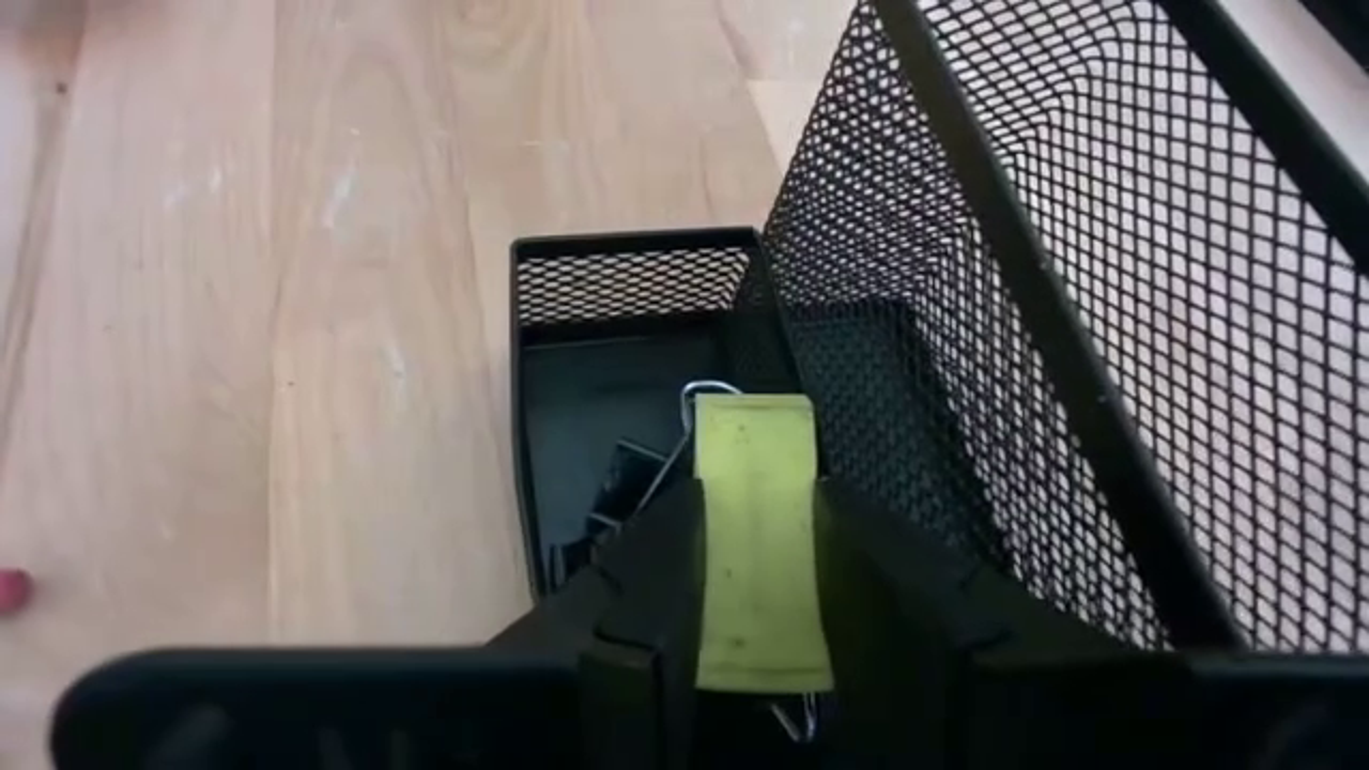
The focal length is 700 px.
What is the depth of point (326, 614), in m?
0.14
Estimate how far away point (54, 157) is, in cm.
16.9
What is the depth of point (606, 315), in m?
0.16
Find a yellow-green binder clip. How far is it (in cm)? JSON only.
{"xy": [754, 533], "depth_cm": 10.3}
